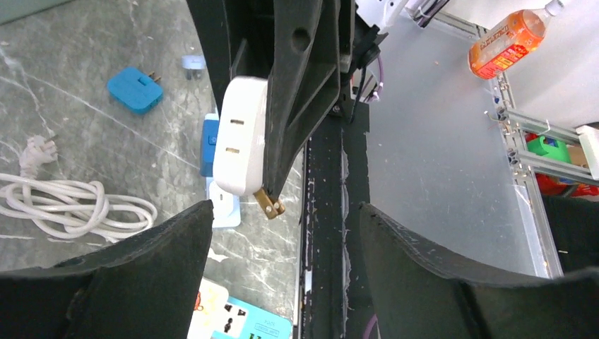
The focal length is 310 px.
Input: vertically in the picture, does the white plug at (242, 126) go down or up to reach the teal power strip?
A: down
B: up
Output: A
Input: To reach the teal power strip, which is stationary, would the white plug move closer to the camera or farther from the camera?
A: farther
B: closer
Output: A
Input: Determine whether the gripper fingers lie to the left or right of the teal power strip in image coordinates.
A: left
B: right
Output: B
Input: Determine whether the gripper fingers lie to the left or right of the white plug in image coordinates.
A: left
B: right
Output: B
